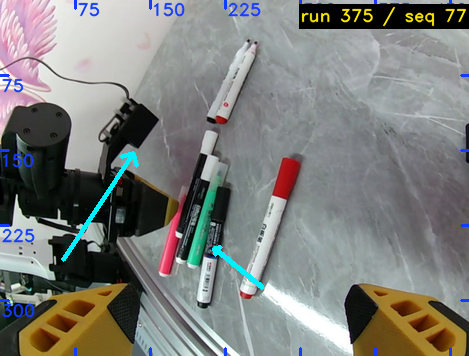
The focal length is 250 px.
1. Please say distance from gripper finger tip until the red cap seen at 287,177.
about 15.6 cm
